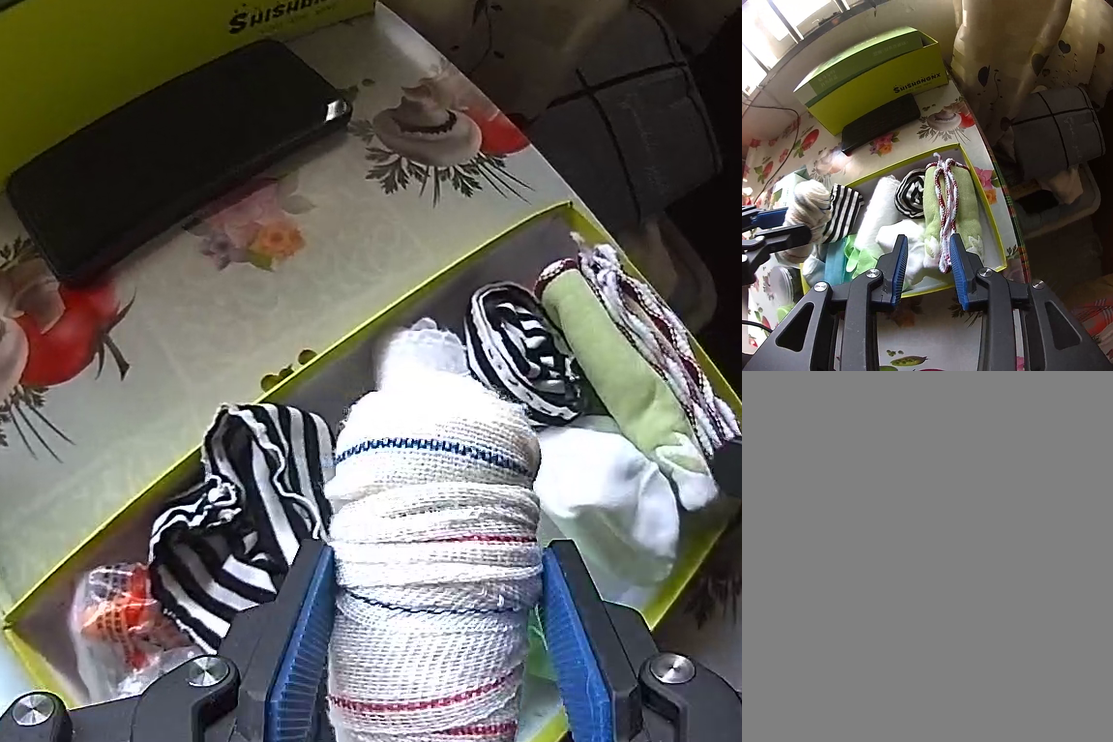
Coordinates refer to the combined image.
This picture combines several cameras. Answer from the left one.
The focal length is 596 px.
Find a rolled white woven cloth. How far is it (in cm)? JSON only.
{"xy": [431, 570], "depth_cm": 10.7}
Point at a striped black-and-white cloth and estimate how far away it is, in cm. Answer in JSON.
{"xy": [243, 522], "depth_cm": 16.7}
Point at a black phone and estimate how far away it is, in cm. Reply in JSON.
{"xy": [175, 154], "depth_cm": 23.5}
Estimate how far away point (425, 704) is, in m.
0.102
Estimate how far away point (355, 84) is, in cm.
28.7
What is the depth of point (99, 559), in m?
0.163
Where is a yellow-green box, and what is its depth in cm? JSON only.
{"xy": [127, 18], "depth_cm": 19.1}
